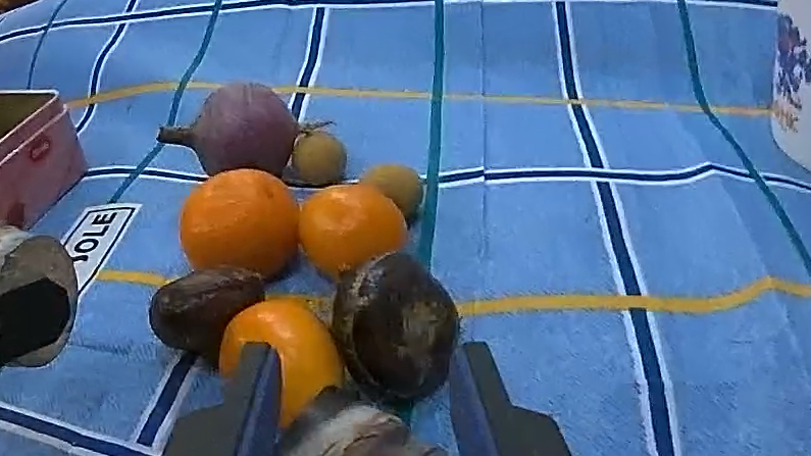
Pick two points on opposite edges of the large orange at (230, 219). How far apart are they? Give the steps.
Actual size ≈ 4.5 cm
Opposite edges: (180, 213), (297, 227)
Size in the image = √((297 - 180)² + (227 - 213)²) = 118 px
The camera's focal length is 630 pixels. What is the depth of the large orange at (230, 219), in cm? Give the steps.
Distance = focal length · actual size / size in the image = 630 · 4.5 / 118 = 24.0 cm
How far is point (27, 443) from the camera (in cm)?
17.7
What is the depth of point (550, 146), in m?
0.288
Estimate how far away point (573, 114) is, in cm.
31.2
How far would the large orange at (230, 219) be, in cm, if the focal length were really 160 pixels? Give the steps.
Distance = focal length · actual size / size in the image = 160 · 4.5 / 118 = 6.1 cm
